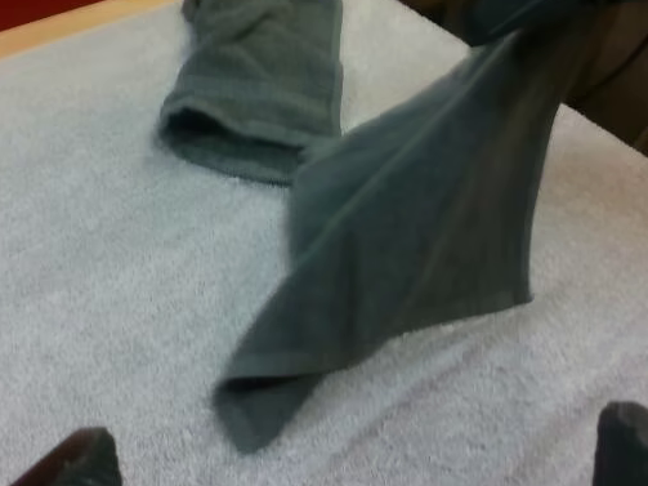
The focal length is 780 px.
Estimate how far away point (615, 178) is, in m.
0.635
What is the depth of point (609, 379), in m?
0.492
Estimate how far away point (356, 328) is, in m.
0.476
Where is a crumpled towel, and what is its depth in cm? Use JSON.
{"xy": [258, 68], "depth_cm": 64.6}
